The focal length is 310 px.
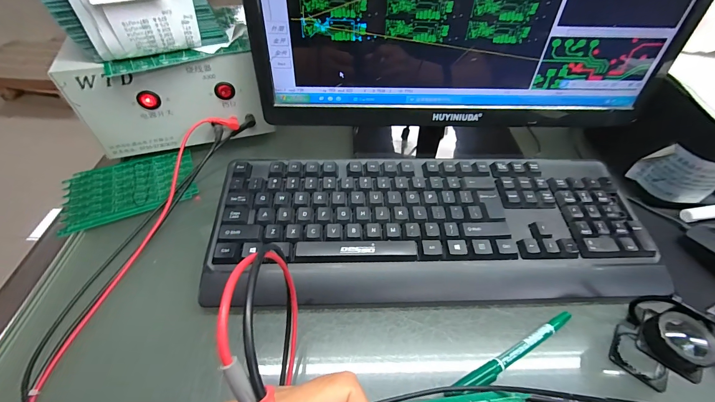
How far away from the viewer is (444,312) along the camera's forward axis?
29.0cm

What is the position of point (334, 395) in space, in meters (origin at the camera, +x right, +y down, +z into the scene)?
(-0.011, 0.095, 0.154)

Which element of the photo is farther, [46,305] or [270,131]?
[270,131]

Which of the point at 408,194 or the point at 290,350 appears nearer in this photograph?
the point at 290,350

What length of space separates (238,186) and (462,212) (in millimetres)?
232

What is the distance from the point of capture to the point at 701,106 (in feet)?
1.043

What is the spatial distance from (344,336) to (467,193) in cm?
19.0

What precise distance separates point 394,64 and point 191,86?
39.4 cm

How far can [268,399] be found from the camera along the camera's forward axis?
0.123 meters

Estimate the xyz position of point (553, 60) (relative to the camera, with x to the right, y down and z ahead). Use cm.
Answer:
(20.5, -14.7, 32.9)

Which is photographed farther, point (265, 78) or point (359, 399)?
point (265, 78)

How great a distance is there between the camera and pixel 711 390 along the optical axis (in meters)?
0.257

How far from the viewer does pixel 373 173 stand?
34.5cm

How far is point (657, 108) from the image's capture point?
35.4cm

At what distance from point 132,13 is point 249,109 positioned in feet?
0.470

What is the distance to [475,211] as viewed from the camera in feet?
1.059

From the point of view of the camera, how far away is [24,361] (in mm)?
244

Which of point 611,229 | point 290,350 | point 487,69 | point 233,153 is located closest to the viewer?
point 290,350

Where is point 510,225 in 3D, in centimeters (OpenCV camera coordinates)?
(15.6, 2.5, 32.0)

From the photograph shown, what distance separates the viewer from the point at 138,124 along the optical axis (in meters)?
0.370

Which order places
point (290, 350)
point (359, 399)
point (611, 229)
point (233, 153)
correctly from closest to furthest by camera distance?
point (359, 399), point (290, 350), point (611, 229), point (233, 153)

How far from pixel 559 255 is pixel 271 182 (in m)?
0.294

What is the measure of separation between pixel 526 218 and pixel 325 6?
287 millimetres
